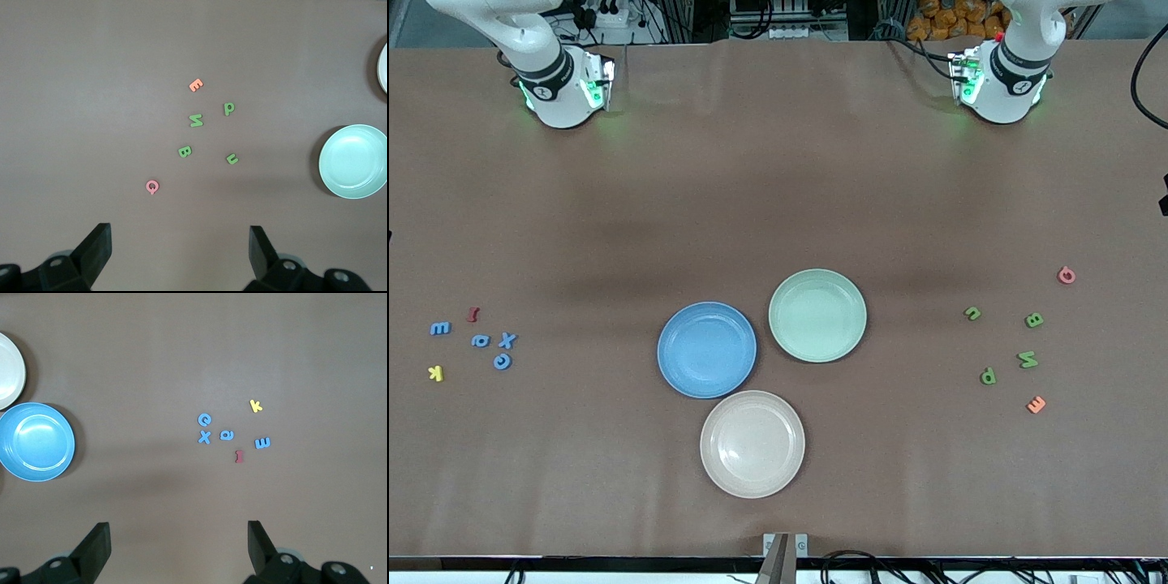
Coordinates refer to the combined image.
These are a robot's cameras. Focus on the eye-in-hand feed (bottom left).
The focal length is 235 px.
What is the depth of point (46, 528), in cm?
62.3
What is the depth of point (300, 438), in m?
0.602
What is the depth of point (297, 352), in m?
0.579
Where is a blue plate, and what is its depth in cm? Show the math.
Position in the image: (35, 442)
Endpoints: (37, 402), (37, 481)
Size in the image = 481 − 402 = 79 px
Physical size ≈ 19.6 cm
Depth = focal length × physical size / size in the image = 235 × 19.6 / 79 = 58.3 cm
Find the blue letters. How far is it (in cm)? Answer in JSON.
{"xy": [223, 433], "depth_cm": 59.8}
